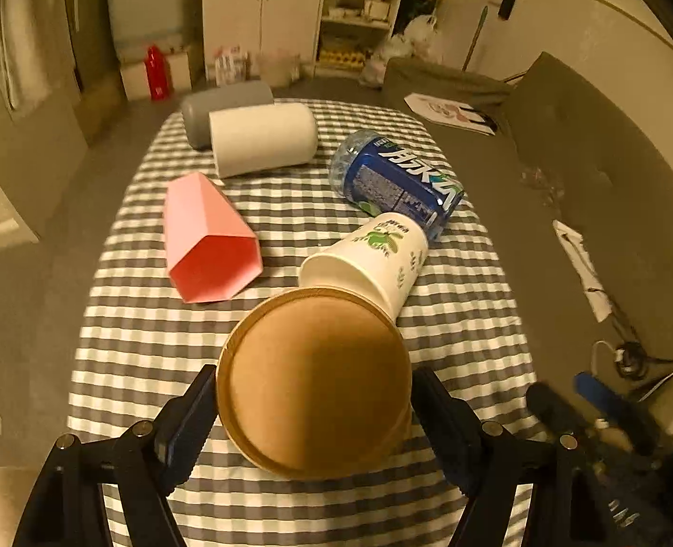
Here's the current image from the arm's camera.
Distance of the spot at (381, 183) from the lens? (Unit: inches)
9.0

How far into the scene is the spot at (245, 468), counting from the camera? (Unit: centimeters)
14.5

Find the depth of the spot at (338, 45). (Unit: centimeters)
150.7

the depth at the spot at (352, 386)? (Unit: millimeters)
92

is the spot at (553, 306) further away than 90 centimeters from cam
Nope.

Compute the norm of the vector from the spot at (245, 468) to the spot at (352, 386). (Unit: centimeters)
11.5

